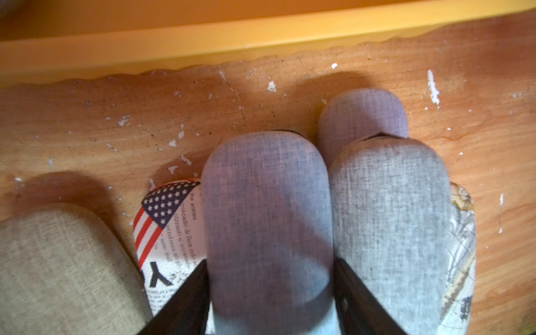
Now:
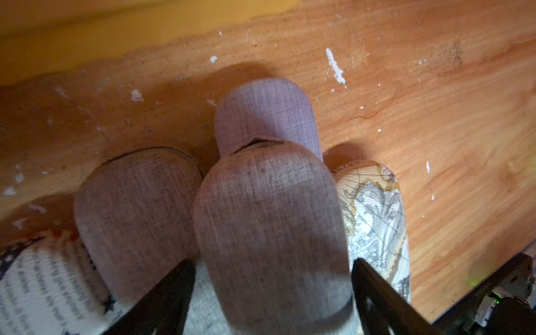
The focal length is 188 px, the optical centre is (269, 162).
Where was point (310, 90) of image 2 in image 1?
[406, 105]
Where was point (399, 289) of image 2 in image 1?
[461, 306]
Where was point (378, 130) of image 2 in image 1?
[460, 153]
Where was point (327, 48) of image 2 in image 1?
[429, 70]
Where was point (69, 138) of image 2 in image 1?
[219, 111]
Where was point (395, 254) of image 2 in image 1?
[463, 272]
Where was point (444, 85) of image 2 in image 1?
[535, 121]
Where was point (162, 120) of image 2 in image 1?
[285, 109]
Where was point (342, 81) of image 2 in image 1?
[437, 102]
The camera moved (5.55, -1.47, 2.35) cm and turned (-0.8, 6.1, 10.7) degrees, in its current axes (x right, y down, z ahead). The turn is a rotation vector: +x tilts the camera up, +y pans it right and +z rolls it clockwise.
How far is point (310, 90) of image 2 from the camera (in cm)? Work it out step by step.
In image 1: (406, 105)
Lens distortion: small
Corrected for the turn = (406, 105) rotated by (0.8, -6.1, -10.7) degrees = (366, 85)
Shift in x = 366 - 310 = 56 px
Pixels from centre = 366 - 269 = 97 px
Depth = (focal length × move right - pixels from centre × move ahead) / shift = (188 × 5.55 - 97 × 2.35) / 56 = (1043.4 - 227.95) / 56 = 815.45 / 56 = 14.6 cm
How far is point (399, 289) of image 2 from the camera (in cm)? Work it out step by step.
In image 1: (461, 306)
Lens distortion: small, but non-square pixels can throw off triangulation
Estimated depth ≈ 15.1 cm
